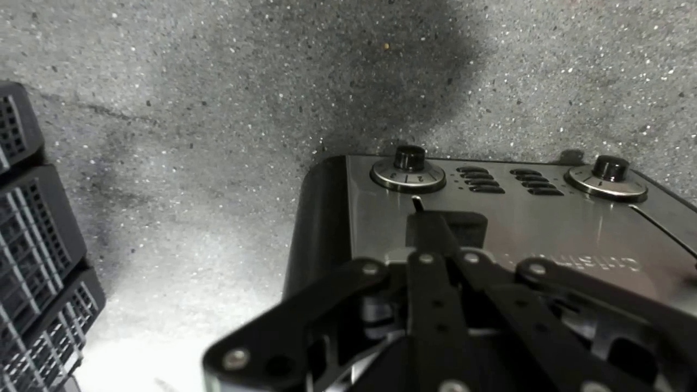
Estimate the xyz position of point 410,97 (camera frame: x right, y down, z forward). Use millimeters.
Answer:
(43, -73, 291)

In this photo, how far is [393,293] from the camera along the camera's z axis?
0.122 m

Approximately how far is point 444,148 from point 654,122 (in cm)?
16.7

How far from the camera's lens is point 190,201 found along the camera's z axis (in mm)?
322

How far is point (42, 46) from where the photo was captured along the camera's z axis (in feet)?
0.867

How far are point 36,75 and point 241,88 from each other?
138 mm

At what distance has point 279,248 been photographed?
1.137 feet

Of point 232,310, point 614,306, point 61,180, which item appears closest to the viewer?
point 614,306

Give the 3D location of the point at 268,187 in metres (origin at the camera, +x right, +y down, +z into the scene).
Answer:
(-0.067, -0.008, 0.318)

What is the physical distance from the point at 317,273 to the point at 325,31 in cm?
16.7

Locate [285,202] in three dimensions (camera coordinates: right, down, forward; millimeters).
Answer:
(-54, 5, 325)

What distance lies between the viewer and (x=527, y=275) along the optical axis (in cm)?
11.8

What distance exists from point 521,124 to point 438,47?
0.091 m

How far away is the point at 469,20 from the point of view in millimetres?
269

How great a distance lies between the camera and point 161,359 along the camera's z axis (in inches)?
16.04

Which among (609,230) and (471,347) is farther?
(609,230)

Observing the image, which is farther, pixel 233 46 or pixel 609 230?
pixel 233 46

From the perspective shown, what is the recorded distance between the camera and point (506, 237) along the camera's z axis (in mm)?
214

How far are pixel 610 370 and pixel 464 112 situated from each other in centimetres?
24.8

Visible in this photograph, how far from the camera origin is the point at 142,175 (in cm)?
31.0

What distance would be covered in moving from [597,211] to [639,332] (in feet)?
0.572

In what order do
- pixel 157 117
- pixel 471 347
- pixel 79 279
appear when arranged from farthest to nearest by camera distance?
pixel 79 279 → pixel 157 117 → pixel 471 347

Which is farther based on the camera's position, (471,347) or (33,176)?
(33,176)
